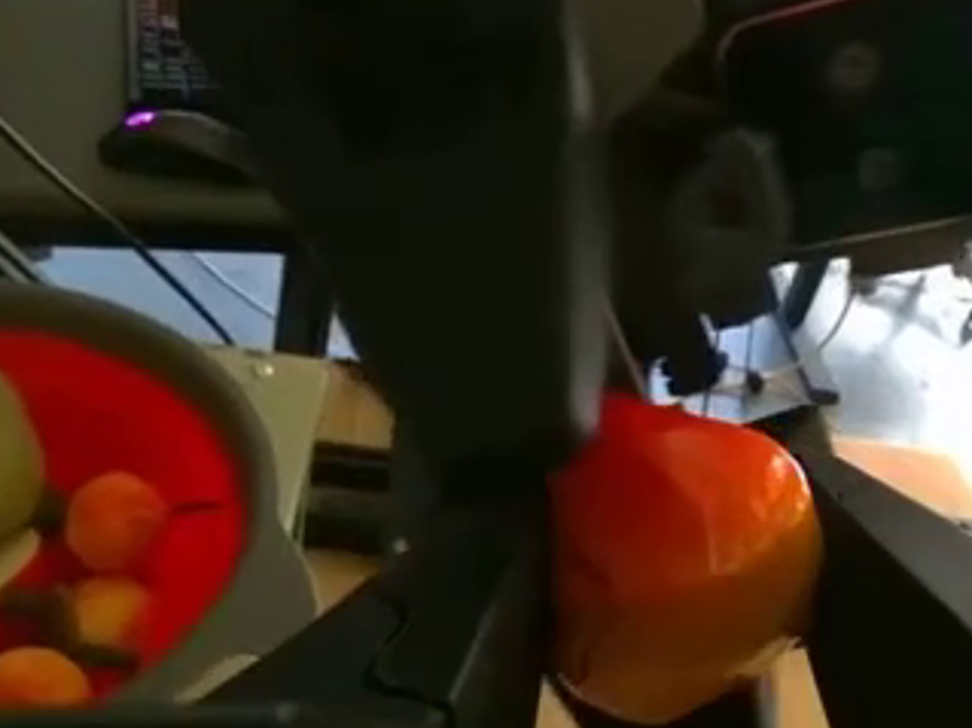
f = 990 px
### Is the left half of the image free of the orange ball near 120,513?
No.

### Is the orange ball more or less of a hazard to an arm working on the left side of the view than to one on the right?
More.

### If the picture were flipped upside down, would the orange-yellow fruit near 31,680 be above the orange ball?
Yes.

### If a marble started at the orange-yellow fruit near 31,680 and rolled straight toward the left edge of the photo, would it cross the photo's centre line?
No.

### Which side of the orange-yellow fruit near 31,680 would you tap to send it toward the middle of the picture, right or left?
Left.

